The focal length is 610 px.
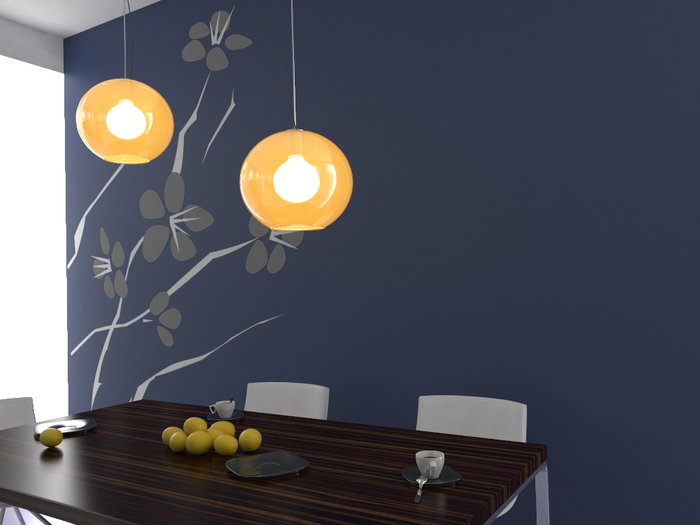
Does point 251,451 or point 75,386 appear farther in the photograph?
point 75,386

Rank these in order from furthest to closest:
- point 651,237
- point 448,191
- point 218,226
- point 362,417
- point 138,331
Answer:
point 138,331
point 218,226
point 362,417
point 448,191
point 651,237

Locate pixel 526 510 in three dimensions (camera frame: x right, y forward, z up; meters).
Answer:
(0.88, 3.04, -1.24)

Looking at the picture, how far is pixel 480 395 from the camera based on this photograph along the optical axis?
10.4ft

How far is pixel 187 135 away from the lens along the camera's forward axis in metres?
4.35

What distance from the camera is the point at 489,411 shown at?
2746mm

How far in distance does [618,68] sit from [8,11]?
4.38m

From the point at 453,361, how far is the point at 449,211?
810 millimetres

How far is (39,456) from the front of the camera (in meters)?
2.09

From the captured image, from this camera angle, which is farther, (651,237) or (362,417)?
(362,417)

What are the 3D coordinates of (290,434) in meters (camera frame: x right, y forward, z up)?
(-0.23, 2.30, -0.65)

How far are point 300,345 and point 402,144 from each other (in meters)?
1.38

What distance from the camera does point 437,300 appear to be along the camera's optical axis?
10.9ft

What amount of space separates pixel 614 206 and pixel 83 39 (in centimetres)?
436

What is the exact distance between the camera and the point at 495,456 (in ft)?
6.33

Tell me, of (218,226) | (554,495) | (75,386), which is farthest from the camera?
(75,386)

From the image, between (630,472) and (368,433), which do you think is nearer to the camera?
(368,433)

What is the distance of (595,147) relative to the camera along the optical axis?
289 cm

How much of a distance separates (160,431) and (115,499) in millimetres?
786

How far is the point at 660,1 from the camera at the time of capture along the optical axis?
275 centimetres

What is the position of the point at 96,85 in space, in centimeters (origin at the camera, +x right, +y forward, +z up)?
(-95, 226, 66)

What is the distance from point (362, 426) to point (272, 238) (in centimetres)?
181

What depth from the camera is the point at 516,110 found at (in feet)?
10.2
